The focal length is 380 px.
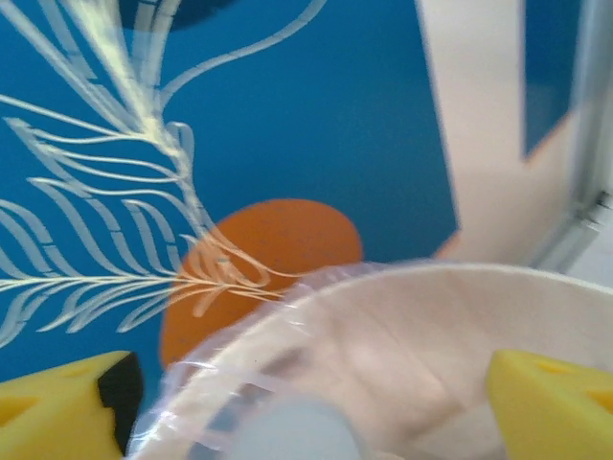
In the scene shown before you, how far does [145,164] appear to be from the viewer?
178 mm

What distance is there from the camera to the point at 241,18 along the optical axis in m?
0.177

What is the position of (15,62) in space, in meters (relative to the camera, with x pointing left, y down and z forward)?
(0.107, -0.061, 0.137)

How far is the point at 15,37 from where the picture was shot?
0.442 ft

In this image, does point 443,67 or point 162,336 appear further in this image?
point 443,67

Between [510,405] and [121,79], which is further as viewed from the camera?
[121,79]

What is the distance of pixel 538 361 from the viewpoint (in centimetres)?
8.1

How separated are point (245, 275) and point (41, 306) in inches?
4.23

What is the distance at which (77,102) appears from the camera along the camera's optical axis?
6.01 inches

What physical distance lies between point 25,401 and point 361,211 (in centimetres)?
23.3

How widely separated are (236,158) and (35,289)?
0.372 feet

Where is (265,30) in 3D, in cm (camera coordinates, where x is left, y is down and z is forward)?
(2.0, -9.9, 18.5)

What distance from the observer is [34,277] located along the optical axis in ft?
0.554

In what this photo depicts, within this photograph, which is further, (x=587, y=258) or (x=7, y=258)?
(x=587, y=258)

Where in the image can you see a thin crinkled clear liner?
(290,300)

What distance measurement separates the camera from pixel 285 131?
215 mm

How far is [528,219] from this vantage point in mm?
465

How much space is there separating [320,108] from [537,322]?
0.518ft
